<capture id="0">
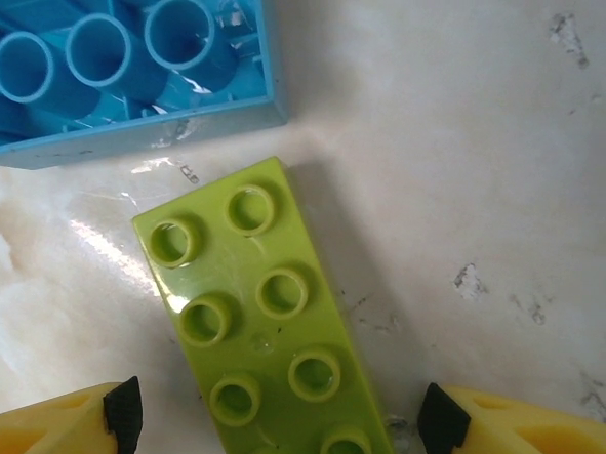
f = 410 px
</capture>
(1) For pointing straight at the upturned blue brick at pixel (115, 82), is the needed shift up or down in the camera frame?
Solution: up
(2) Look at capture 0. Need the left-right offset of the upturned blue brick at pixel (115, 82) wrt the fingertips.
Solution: left: 32 millimetres
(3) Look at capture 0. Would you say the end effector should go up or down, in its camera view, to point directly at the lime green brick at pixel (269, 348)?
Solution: up
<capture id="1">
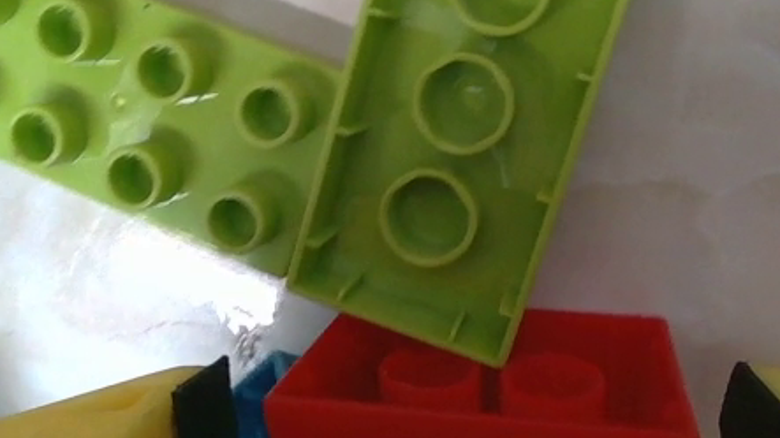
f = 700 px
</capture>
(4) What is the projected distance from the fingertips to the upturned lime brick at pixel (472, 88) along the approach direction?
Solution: ~16 millimetres
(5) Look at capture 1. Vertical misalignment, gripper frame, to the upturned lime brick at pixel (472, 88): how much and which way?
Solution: up: 39 millimetres
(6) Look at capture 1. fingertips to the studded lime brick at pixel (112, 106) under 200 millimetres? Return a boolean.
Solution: true
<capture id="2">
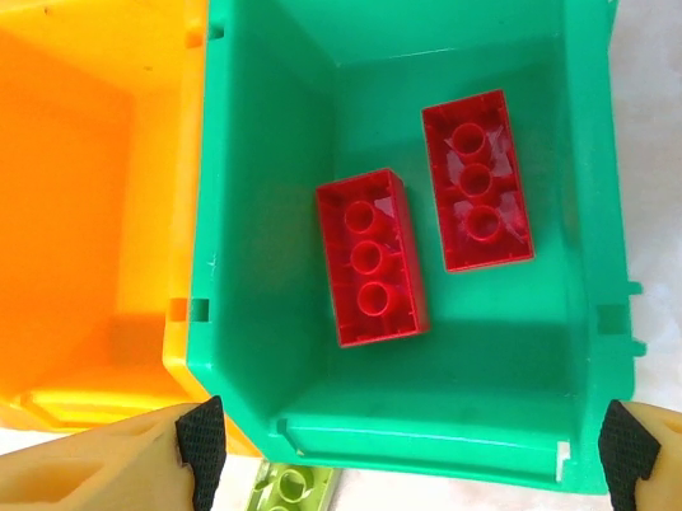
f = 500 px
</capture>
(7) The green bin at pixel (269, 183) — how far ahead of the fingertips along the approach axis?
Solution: ~102 millimetres
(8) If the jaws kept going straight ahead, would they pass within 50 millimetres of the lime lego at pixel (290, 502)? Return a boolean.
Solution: false
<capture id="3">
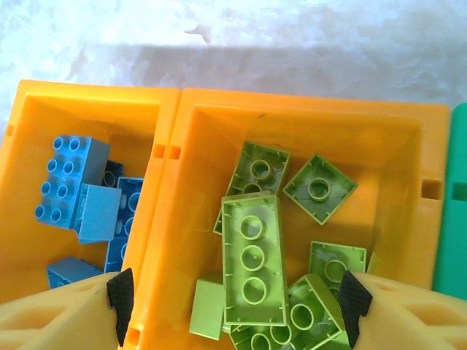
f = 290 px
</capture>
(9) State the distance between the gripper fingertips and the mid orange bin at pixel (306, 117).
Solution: ~80 millimetres
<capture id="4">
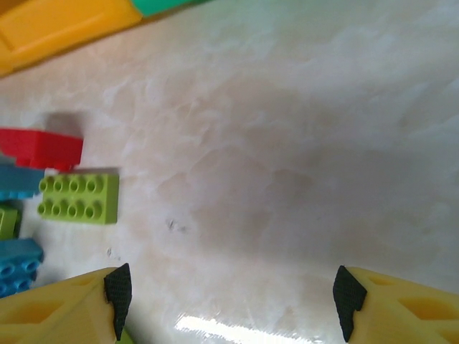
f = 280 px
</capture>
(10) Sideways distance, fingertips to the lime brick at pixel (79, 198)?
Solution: left: 98 millimetres
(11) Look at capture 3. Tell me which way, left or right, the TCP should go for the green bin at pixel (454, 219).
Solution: right
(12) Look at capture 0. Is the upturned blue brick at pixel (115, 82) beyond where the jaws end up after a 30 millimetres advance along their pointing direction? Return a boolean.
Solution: false
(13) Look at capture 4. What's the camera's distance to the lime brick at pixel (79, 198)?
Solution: ~183 millimetres
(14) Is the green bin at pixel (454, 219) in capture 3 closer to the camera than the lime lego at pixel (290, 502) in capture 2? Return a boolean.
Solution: true
